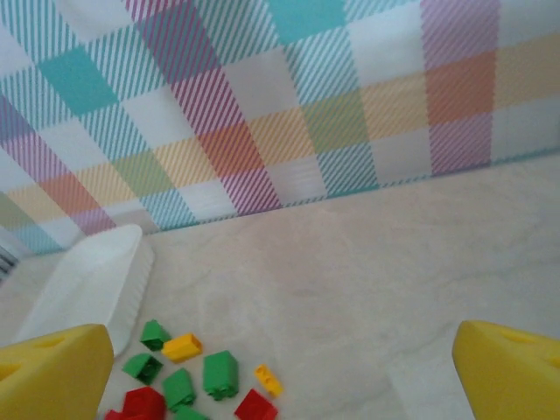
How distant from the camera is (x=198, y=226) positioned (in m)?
0.66

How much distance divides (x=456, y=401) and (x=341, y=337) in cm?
12.7

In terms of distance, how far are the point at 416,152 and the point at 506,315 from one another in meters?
0.27

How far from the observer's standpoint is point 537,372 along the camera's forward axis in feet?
0.21

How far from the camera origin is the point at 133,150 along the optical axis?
583 millimetres

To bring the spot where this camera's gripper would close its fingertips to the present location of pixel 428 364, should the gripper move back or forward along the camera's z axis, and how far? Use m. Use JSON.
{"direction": "forward", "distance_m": 0.255}

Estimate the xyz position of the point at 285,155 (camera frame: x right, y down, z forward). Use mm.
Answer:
(16, -92, 564)

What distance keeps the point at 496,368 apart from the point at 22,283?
879 millimetres

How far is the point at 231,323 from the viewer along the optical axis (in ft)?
1.53

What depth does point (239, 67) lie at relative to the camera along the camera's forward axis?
0.48 metres

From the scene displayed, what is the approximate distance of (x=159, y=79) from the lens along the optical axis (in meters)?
0.50

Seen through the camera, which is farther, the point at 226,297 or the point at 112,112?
the point at 112,112

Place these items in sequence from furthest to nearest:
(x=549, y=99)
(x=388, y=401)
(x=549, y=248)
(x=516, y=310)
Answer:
(x=549, y=99), (x=549, y=248), (x=516, y=310), (x=388, y=401)

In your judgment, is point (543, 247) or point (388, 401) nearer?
point (388, 401)

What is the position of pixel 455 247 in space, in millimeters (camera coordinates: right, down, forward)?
(229, 46, 436)

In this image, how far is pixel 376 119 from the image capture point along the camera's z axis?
1.675ft

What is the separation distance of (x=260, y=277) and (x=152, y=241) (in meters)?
0.27

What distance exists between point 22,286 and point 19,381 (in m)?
0.82

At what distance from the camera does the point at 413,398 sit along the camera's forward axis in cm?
33.1

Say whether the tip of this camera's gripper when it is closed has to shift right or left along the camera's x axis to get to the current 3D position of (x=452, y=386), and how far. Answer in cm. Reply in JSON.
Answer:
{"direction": "right", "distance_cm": 16.8}

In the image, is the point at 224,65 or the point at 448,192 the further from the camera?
the point at 448,192

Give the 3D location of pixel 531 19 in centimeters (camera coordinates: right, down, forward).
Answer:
(30.9, -23.1, 41.2)

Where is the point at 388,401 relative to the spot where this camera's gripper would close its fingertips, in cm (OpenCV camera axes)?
(10.9, 15.2, 24.3)

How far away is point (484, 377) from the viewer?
0.266 ft

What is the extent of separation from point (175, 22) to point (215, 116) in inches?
5.40

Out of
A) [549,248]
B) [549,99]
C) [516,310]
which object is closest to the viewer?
[516,310]

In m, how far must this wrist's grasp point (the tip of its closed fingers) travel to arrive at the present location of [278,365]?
0.34
